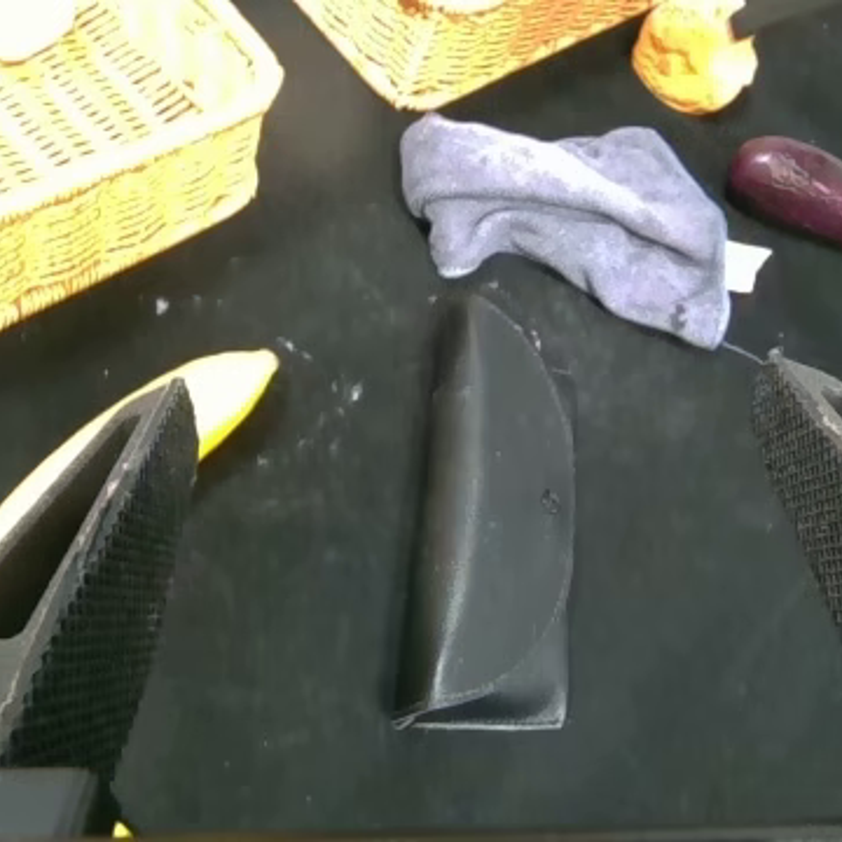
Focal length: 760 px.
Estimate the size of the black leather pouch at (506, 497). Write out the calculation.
Real size ≈ 16.2 cm
Endpoints: (478, 728), (526, 336)
Size in the image = √((526 - 478)² + (728 - 336)²) = 395 px
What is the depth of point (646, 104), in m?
0.48
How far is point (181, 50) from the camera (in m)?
0.34
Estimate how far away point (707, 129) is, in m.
0.49
